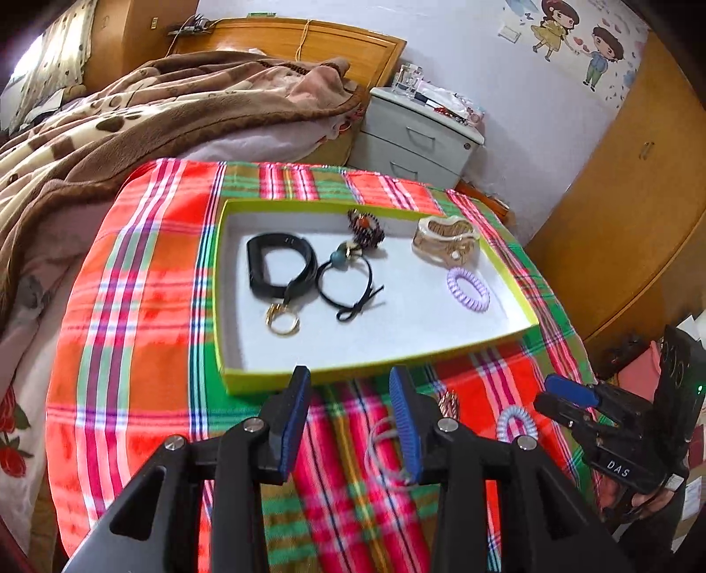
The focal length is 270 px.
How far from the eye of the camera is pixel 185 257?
0.19 metres

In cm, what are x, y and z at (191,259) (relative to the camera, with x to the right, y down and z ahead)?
(-12.4, -3.4, 18.8)

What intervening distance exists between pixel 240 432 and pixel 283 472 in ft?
0.06

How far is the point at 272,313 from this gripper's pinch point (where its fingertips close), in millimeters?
76

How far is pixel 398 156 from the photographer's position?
817 millimetres

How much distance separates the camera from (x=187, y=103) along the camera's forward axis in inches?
12.87

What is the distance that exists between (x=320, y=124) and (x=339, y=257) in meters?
0.55

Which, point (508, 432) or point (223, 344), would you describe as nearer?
point (223, 344)

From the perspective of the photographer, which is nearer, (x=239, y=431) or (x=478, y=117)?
(x=239, y=431)

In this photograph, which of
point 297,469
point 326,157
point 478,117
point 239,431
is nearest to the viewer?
point 239,431

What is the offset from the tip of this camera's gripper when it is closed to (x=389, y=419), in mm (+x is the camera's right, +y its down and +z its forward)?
(26, 40, 30)

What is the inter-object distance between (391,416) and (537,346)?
20.8 cm

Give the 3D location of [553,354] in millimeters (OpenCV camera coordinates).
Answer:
(248, 62, 256)

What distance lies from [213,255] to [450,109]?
1.00 metres

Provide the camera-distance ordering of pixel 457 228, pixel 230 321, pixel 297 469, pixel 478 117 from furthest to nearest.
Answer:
pixel 478 117 → pixel 457 228 → pixel 230 321 → pixel 297 469

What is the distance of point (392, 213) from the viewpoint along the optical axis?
261 millimetres

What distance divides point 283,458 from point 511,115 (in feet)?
4.79

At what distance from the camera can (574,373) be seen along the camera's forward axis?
0.824 ft

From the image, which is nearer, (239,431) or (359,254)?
(239,431)

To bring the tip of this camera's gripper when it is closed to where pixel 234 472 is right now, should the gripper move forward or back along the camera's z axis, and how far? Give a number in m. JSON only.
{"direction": "back", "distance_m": 0.075}

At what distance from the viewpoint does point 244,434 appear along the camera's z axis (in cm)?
7.1

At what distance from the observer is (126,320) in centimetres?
14.0

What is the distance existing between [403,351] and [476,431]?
8.6cm

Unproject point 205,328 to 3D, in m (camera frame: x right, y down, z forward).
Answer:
(-0.094, 0.017, 0.161)

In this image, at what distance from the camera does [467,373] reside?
0.20m

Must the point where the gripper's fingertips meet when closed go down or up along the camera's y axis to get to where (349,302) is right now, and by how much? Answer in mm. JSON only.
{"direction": "up", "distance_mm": 35}

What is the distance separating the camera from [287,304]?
0.615ft
